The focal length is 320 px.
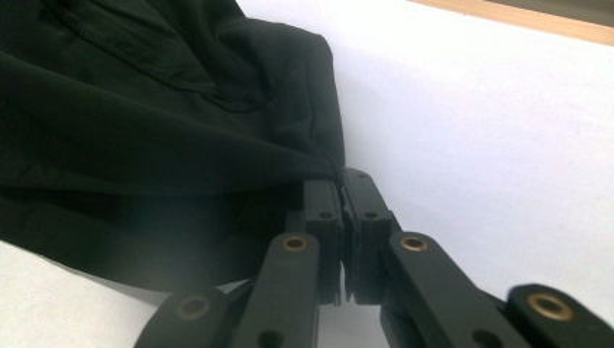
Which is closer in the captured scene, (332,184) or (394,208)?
(332,184)

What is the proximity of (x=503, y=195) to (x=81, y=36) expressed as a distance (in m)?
0.278

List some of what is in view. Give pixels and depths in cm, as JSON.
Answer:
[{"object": "fabric", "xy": [180, 122], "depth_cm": 16.0}]

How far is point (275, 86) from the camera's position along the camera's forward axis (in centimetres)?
19.0

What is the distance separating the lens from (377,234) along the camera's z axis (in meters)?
0.077

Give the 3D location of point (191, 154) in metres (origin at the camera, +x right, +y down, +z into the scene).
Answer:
(-0.056, -0.009, 0.154)

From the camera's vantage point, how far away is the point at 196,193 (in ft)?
0.485

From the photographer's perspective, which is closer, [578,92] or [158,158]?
[158,158]

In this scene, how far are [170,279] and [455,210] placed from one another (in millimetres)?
128

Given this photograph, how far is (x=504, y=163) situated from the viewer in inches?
6.72

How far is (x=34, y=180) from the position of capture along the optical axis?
15.9 cm

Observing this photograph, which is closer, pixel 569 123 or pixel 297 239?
pixel 297 239

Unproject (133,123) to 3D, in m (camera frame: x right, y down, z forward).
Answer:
(-0.090, -0.026, 0.163)

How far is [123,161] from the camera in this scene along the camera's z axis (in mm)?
160

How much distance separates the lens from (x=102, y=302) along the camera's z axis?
4.81 inches

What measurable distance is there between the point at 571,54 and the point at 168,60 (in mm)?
300

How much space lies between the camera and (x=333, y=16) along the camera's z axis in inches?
10.89

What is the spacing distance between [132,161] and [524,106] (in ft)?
0.777
